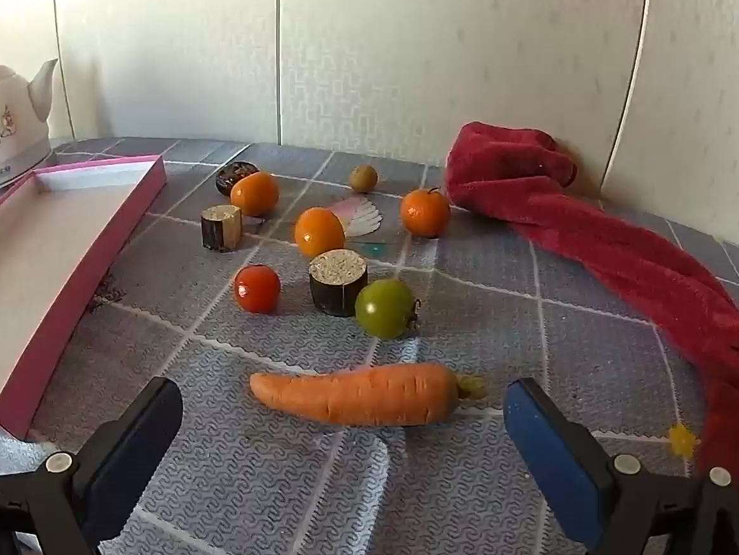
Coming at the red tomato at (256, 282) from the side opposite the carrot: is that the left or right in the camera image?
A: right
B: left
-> B
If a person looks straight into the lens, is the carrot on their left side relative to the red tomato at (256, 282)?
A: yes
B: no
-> A
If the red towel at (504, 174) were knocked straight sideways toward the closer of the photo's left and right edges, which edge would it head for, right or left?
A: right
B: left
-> A
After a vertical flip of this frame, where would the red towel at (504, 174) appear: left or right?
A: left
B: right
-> B
